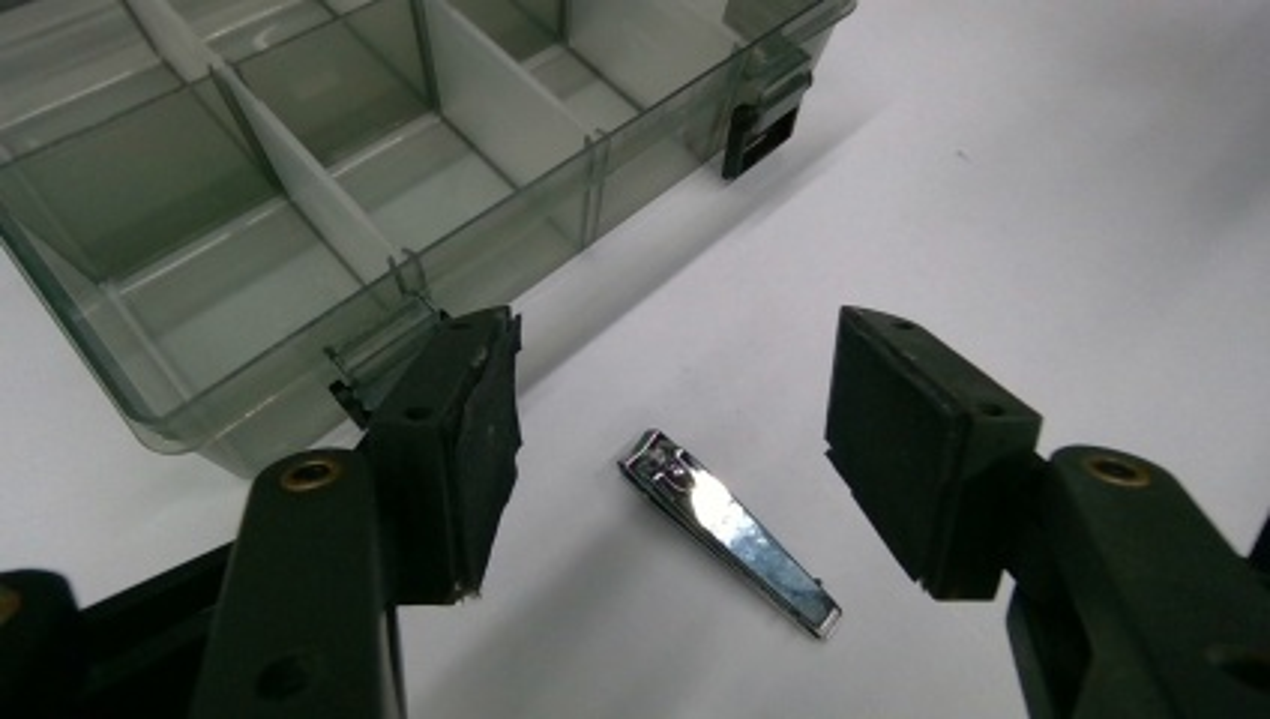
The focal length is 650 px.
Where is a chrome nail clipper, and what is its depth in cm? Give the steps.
Pixel: (729, 531)
Opposite edges: (636, 446), (830, 621)
Size in pixels = sqrt((830 - 636)^2 + (621 - 446)^2) = 261 px
Real size: about 5.5 cm
Depth = focal length * real size / size in pixels = 650 * 5.5 / 261 = 13.7 cm
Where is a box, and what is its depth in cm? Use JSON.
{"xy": [271, 193], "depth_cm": 16.6}
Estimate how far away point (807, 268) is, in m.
0.182
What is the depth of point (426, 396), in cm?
7.5
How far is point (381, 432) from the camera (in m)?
0.070
